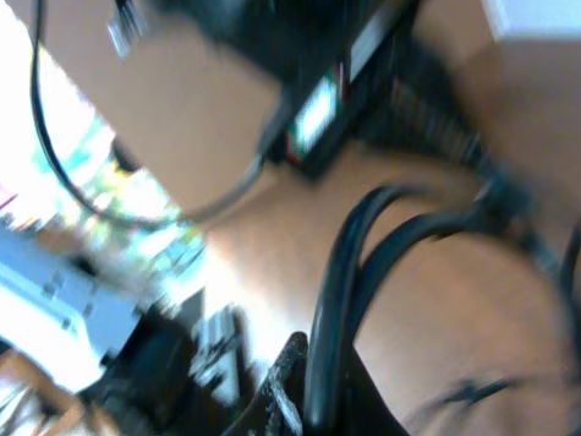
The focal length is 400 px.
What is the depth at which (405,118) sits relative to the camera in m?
0.153

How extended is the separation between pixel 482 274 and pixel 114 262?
8.966ft

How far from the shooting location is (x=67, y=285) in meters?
0.309

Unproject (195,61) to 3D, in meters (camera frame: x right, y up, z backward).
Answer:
(-0.187, 0.309, -0.797)

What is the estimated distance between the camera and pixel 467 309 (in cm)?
38.0

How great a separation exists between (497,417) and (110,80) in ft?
2.684

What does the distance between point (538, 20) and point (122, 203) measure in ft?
8.680

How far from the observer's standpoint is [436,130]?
0.158 metres

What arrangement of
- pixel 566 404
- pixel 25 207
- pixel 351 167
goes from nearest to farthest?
pixel 566 404 → pixel 351 167 → pixel 25 207

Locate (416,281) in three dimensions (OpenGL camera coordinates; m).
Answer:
(0.145, -0.072, -0.448)

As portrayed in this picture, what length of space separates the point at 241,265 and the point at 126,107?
15.69 inches

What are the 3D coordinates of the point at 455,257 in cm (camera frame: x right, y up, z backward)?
(18.9, -4.5, -44.1)

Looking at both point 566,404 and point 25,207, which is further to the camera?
point 25,207

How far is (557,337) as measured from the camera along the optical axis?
1.017 ft

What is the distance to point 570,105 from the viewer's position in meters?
0.544

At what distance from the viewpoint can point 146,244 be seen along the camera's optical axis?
278.8 cm

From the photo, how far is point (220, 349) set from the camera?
19.79 inches

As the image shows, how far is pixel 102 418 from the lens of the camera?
329 mm

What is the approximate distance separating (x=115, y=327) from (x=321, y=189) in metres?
0.524

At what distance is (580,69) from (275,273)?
0.593 metres

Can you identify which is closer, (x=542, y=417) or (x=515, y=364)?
(x=542, y=417)

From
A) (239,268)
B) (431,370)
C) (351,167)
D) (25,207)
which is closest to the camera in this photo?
(431,370)

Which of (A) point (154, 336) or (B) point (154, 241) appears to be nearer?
(A) point (154, 336)
